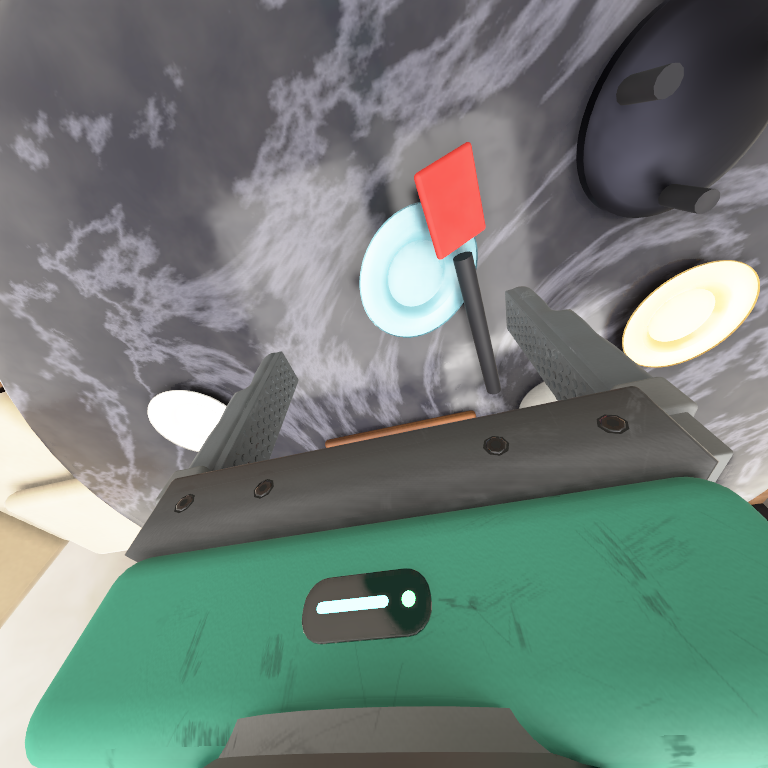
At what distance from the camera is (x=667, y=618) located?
34 mm

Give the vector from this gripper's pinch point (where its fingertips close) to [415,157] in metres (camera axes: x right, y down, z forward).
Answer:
(0.019, -0.142, 0.067)

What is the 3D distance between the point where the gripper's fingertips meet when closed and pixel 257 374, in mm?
66

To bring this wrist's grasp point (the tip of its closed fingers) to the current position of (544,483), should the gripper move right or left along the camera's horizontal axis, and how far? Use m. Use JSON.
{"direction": "right", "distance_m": 0.023}

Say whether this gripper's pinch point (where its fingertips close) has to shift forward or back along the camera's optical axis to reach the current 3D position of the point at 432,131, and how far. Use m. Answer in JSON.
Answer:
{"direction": "forward", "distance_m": 0.058}

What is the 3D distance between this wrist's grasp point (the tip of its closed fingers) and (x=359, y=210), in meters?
0.147

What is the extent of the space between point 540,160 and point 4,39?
0.349 meters

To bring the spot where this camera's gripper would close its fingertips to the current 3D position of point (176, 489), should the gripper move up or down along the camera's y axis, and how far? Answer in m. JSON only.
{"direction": "down", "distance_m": 0.049}

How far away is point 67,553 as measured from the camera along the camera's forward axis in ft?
5.748

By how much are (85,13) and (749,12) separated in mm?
377

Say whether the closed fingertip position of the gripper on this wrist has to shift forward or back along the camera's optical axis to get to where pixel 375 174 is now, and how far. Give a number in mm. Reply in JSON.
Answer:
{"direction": "forward", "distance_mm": 73}

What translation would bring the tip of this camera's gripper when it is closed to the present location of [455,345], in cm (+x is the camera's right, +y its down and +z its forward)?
(7.2, -1.8, 16.6)

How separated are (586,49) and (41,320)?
49.8 cm

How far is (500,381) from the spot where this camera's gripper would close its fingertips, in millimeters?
236

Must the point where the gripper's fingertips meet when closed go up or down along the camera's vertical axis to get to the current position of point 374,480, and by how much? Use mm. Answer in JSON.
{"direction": "down", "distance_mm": 42}

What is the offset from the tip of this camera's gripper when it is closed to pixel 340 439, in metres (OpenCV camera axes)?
(-0.061, 0.096, 0.246)

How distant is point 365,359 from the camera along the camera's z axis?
1.074 feet

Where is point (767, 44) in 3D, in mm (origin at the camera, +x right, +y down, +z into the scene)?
(221, -196, 173)

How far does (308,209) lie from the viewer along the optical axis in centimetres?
23.8

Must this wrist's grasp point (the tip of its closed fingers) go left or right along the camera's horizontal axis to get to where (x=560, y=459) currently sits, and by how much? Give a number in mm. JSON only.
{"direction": "right", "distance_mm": 27}
